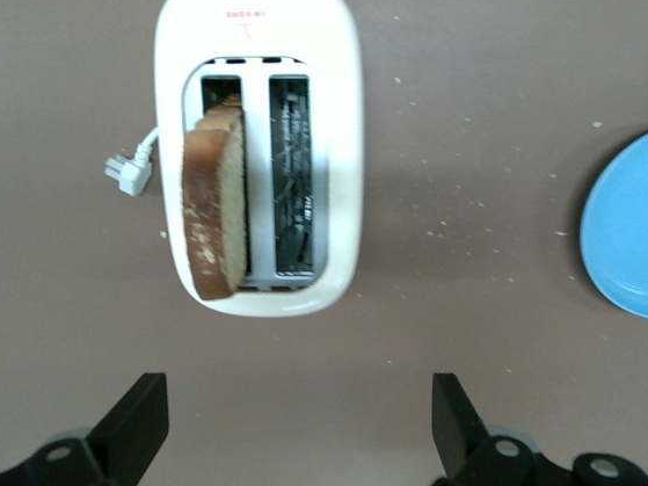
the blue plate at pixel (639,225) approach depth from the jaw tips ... 0.280 m
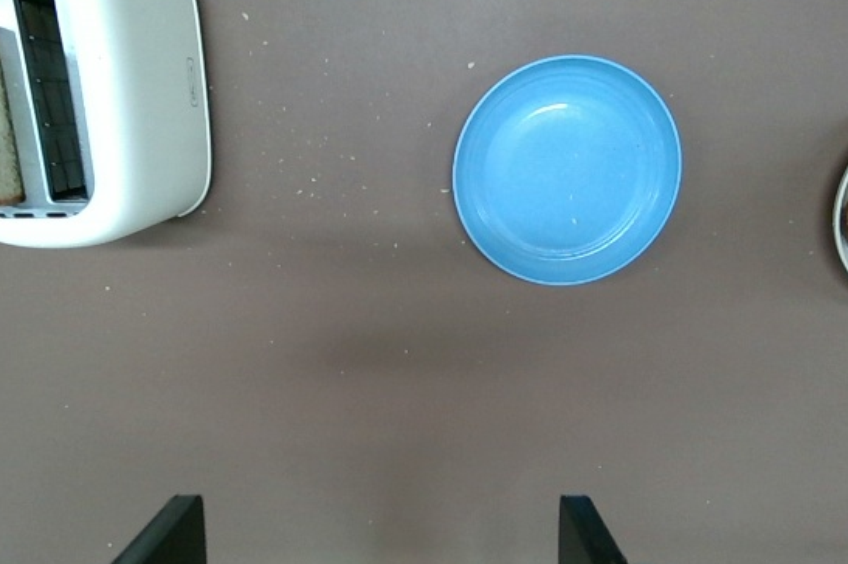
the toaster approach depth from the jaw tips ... 0.213 m
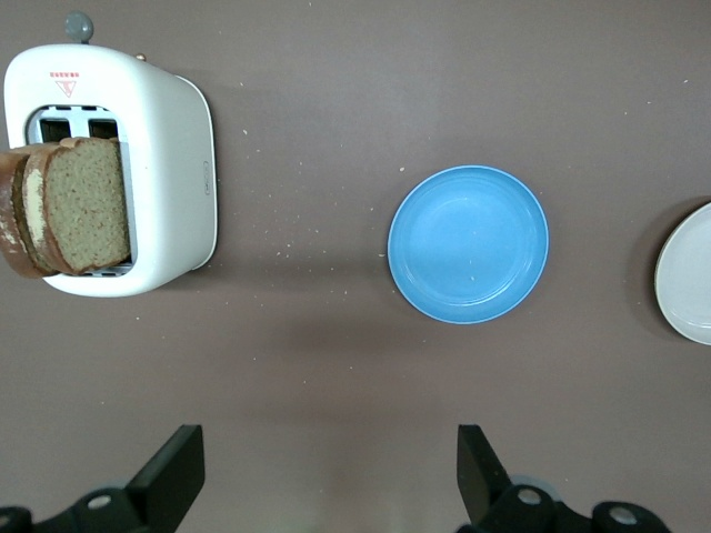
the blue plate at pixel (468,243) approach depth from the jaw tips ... 0.390 m
